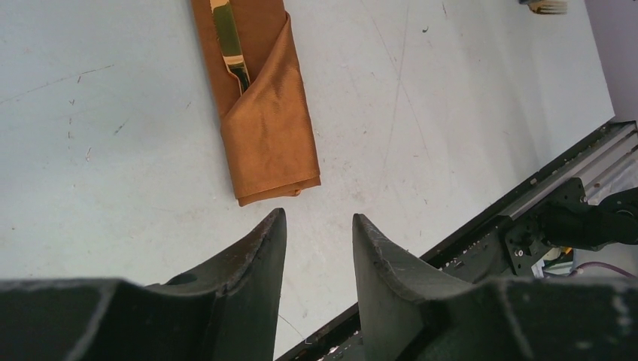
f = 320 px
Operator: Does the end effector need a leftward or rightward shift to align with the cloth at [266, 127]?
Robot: left
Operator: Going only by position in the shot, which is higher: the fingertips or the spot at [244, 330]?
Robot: the fingertips
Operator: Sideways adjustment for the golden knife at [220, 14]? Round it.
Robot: left 9cm
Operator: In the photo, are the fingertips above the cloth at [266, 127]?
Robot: no
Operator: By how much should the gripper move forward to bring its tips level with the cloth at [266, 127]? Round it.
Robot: 15cm
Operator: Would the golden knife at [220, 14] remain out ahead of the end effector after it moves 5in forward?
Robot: yes
